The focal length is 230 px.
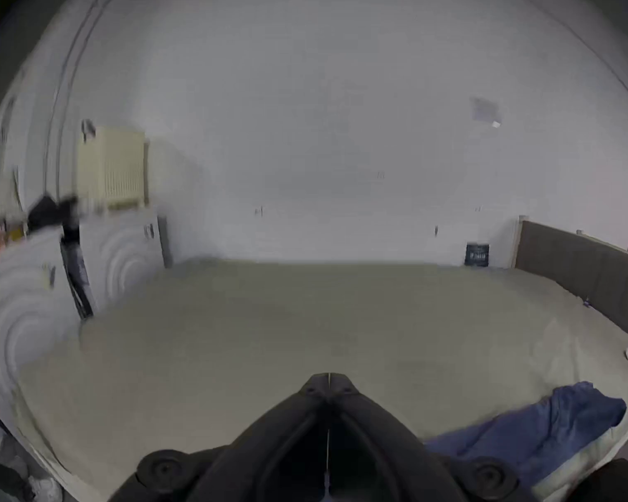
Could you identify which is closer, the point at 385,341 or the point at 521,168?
the point at 385,341

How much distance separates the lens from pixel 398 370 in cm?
40.6

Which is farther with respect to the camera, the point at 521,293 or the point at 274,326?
the point at 521,293

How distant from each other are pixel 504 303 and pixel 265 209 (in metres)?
1.19

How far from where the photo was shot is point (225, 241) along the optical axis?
1.29 metres

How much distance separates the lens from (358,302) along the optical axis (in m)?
0.72

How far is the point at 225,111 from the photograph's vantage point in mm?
1135

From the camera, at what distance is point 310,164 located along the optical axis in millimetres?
1176

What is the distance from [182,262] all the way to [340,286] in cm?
102.8

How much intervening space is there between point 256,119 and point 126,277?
3.366ft

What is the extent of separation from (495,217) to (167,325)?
1683mm

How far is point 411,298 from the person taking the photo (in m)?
0.75

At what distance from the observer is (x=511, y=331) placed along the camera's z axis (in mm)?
490

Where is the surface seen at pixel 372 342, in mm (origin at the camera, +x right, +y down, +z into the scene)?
(136, 212, 502)

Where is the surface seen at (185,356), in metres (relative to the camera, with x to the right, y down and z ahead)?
(-0.294, 0.226, 0.443)

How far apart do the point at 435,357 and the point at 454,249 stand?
3.236ft

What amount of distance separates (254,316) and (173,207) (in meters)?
1.05

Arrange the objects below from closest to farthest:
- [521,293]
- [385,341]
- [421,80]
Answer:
1. [385,341]
2. [521,293]
3. [421,80]

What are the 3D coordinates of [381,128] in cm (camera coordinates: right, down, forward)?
(34.2, -65.8, 110.5)

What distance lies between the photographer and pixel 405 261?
1.24m

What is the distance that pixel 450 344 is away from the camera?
1.549 feet

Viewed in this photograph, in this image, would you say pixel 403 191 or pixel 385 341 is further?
pixel 403 191

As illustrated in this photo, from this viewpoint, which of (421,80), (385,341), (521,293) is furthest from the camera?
(421,80)
